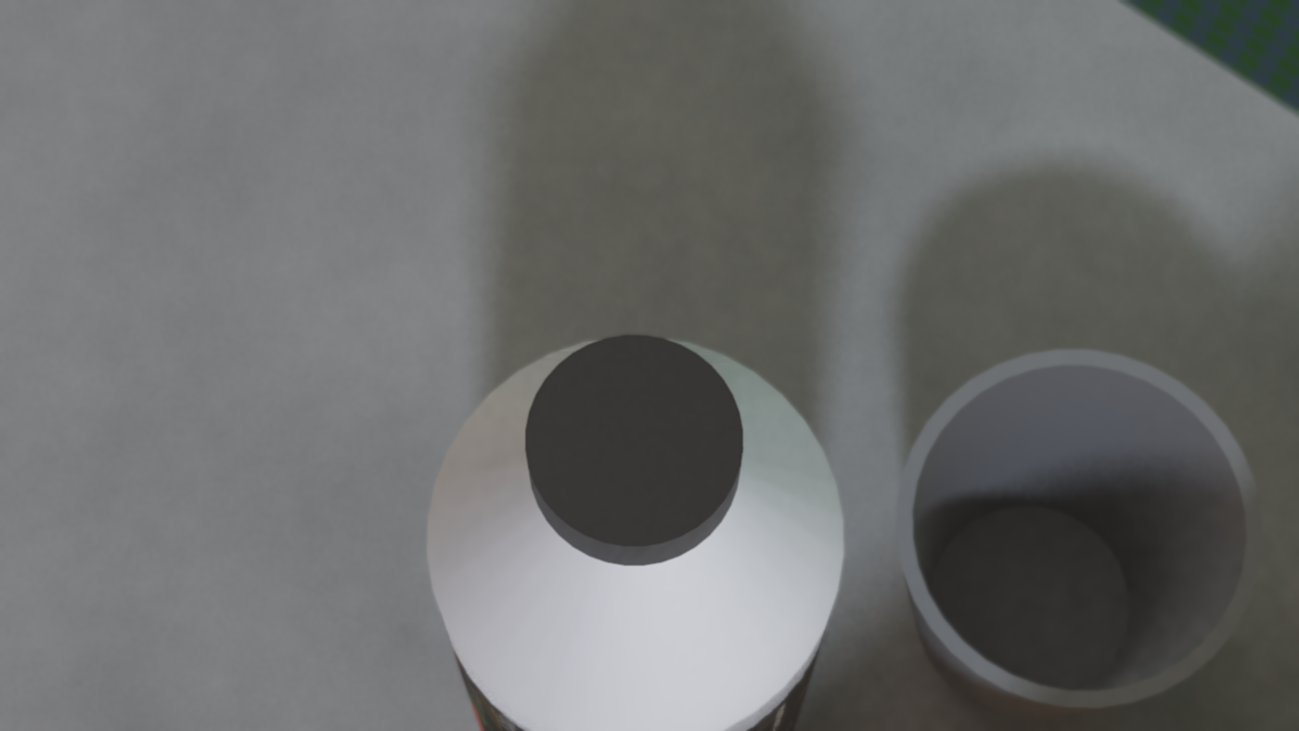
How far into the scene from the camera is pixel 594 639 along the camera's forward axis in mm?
448

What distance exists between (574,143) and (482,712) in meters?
0.163

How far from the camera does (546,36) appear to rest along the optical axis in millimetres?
653

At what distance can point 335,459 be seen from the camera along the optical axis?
62.8 centimetres

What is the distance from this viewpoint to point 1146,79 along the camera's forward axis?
2.134ft

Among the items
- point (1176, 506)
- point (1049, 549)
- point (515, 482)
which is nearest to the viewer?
point (515, 482)

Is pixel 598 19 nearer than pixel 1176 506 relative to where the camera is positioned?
No

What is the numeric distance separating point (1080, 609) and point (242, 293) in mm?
186

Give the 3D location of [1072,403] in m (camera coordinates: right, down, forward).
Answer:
(0.079, 0.007, 0.570)

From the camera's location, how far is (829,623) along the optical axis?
619mm

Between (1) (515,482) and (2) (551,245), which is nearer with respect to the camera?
(1) (515,482)

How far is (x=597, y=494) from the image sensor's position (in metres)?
0.414

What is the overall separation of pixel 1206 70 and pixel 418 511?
0.193m

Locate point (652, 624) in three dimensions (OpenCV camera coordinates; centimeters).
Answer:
(0.0, 3.8, 44.5)

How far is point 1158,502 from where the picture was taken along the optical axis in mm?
586

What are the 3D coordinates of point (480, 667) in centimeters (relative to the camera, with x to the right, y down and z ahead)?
(-2.6, 4.7, 46.9)

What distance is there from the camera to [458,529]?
465 millimetres

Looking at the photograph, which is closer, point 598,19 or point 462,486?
point 462,486

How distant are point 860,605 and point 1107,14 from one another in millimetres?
141

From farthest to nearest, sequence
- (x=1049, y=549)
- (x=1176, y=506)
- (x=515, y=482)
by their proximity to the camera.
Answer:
(x=1049, y=549) → (x=1176, y=506) → (x=515, y=482)

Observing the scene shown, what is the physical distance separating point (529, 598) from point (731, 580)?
0.099ft

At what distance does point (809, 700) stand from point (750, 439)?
0.173 meters

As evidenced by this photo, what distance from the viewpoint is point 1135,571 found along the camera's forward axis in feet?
2.002
